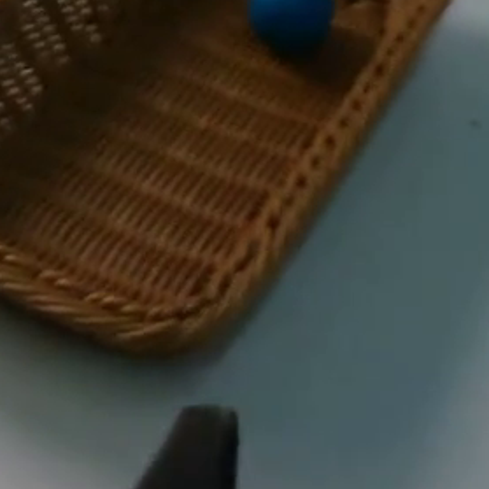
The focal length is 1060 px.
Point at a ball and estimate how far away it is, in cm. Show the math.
Pixel: (291, 7)
Edge pixels: (249, 10), (332, 10)
Apparent size = 332 − 249 = 83 px
Actual size ≈ 4.2 cm
Depth = focal length × actual size ÷ apparent size = 1060 × 4.2 ÷ 83 = 53.6 cm
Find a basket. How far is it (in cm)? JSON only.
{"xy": [4, 277], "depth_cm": 40.0}
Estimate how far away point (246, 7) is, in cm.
59.3
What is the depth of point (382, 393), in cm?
44.1
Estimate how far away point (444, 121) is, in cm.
54.7
